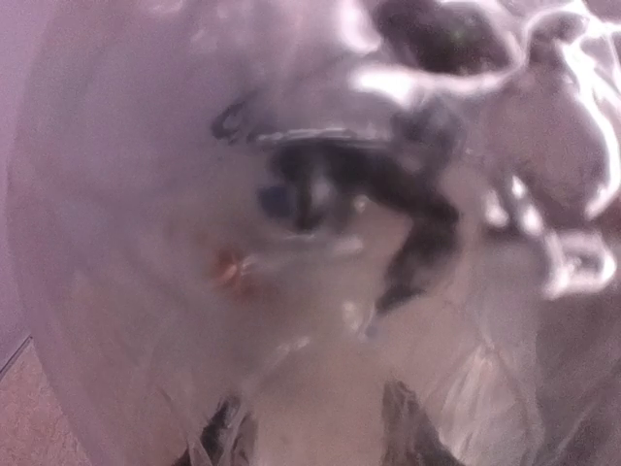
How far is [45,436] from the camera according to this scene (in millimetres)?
369

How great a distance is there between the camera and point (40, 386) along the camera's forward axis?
432 mm

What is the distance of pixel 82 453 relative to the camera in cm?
35.8
